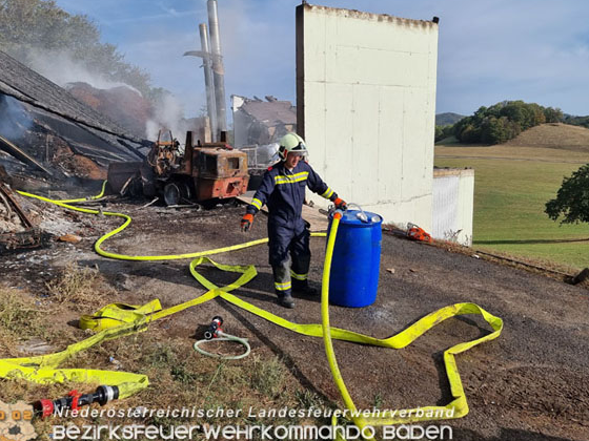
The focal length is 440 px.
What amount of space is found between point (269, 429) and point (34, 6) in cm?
4556

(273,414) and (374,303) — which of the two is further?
(374,303)

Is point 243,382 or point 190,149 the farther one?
point 190,149

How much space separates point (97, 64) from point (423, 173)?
129 feet

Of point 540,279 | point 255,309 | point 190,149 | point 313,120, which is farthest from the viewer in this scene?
point 313,120

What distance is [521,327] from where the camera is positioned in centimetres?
464

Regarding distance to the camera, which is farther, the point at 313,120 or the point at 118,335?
the point at 313,120

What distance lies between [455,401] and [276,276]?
2175mm

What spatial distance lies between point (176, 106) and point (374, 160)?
24.9 metres

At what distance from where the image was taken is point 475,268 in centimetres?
678

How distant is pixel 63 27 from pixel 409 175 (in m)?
38.7

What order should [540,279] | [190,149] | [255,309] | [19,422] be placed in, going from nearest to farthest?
[19,422] → [255,309] → [540,279] → [190,149]

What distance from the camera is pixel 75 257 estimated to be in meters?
6.16

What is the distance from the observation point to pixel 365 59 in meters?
12.9

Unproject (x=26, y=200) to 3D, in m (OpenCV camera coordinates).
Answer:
(-5.04, -0.39, 8.18)

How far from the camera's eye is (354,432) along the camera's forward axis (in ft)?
9.26

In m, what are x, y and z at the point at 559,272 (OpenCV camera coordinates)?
(4.03, 0.79, 6.72)

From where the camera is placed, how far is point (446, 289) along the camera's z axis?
5.73 metres

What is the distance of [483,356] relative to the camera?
13.0ft

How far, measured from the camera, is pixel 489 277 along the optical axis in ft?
20.8

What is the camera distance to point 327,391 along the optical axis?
3.23 meters

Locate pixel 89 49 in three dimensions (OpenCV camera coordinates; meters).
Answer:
(-20.06, -16.77, 42.39)

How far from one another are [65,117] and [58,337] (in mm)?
12395
